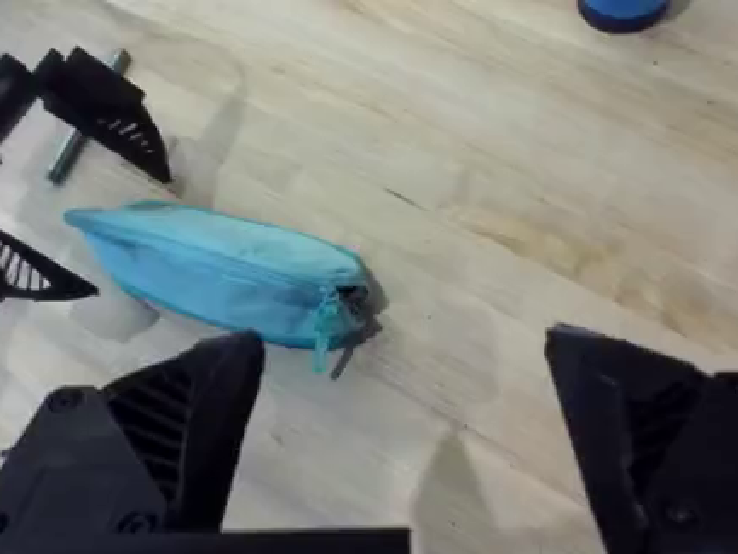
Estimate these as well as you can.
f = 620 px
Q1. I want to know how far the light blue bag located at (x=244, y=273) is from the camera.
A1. Roughly 41.1 cm from the viewpoint.

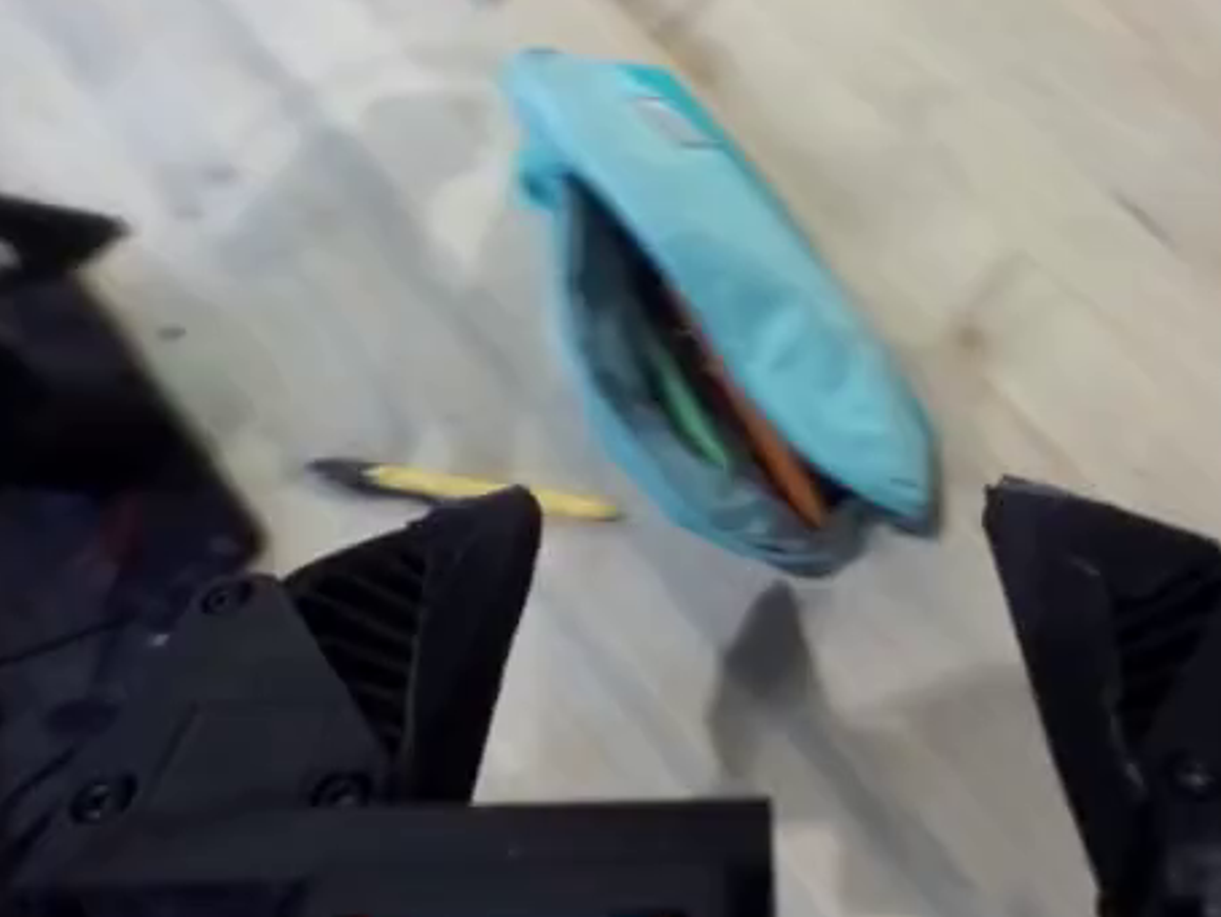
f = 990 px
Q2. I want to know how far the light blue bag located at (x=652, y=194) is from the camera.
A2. Roughly 34.7 cm from the viewpoint.

